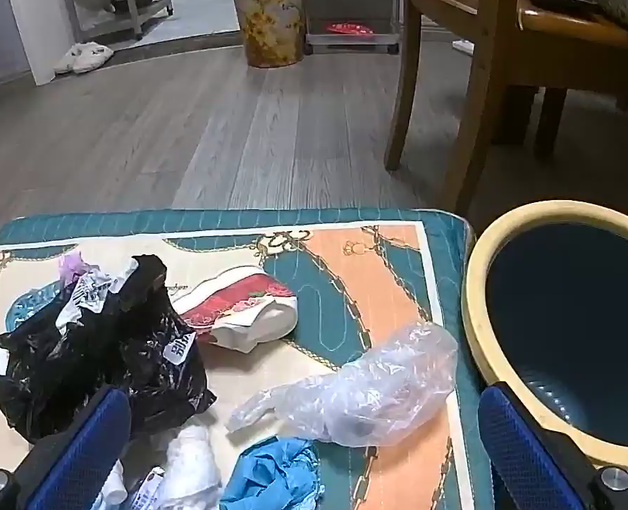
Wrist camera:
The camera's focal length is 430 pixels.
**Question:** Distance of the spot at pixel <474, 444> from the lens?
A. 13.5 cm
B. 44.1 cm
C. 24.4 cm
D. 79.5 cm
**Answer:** C

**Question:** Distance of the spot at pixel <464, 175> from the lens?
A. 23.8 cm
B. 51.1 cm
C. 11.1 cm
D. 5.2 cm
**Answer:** B

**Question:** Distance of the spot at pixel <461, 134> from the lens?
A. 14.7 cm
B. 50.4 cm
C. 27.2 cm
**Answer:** B

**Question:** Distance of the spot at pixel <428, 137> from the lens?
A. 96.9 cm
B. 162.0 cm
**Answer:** A

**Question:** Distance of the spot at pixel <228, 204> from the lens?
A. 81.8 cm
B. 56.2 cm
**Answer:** A

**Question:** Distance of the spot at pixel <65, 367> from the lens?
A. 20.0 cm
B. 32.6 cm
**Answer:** A

